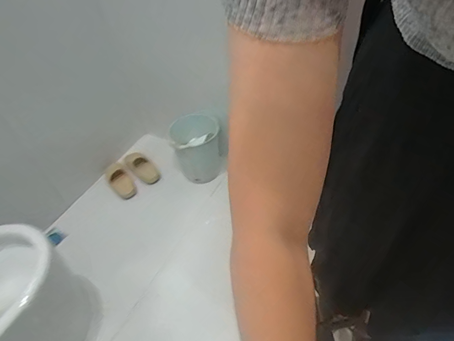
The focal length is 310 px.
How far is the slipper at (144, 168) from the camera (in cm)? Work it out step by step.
Opposite edges: (129, 154), (157, 182)
True span parallel to the image plane ≈ 19.8 cm
Apparent span = sqrt((157 - 129)^2 + (182 - 154)^2) = 40 px
Distance from the camera = focal length * true span / apparent span = 310 * 19.8 / 40 = 153.4 cm
